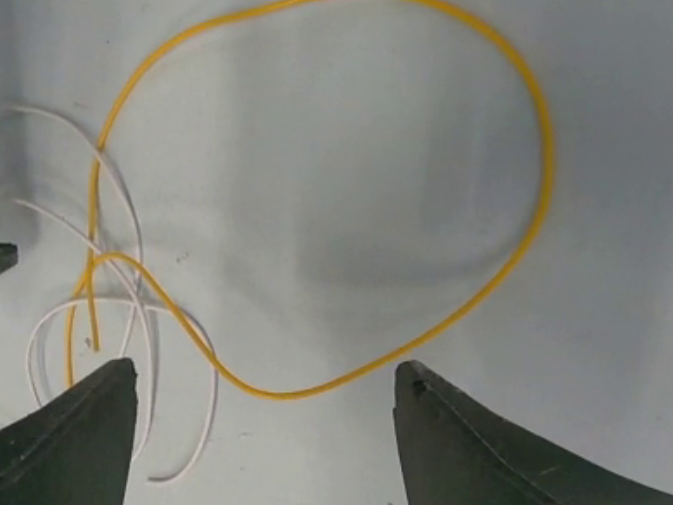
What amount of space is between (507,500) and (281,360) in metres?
0.134

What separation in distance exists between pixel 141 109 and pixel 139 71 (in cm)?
1.2

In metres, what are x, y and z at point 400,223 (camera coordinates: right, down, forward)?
(0.016, -0.008, 0.184)

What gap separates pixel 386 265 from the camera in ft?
0.616

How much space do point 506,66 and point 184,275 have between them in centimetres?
11.7

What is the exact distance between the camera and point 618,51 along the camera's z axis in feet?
0.513

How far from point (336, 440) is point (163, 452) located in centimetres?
7.3

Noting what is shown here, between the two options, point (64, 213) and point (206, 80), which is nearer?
point (206, 80)

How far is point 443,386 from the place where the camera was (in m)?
0.123

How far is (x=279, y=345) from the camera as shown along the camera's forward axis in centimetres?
20.7

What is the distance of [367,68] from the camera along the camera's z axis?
0.181 m

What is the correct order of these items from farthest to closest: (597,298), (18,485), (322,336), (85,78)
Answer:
(85,78)
(322,336)
(597,298)
(18,485)

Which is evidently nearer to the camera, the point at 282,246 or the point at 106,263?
the point at 282,246

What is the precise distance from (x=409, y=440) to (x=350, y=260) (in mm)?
70

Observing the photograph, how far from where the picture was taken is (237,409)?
0.219m

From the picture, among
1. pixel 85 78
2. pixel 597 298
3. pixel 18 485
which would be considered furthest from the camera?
pixel 85 78

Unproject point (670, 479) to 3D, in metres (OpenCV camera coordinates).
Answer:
(0.079, 0.054, 0.165)

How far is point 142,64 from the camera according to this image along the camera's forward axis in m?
0.213

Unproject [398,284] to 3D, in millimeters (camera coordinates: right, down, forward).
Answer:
(16, 9, 187)

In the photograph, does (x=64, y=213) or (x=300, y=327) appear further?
(x=64, y=213)

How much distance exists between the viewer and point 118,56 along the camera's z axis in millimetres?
217

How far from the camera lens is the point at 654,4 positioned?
0.499 ft
